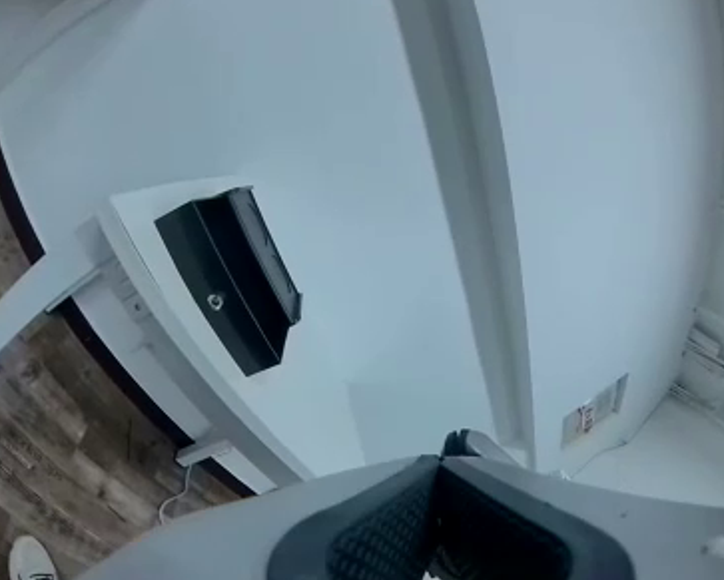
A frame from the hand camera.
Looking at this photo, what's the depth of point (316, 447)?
49.9 cm
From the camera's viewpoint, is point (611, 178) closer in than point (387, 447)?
yes
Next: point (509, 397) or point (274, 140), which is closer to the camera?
point (274, 140)
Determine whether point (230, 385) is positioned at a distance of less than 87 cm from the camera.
yes
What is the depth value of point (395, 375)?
103.0 cm
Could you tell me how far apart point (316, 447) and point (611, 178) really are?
119.7 cm
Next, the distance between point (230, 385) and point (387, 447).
99.4 cm
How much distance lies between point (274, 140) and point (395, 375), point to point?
81.7 cm
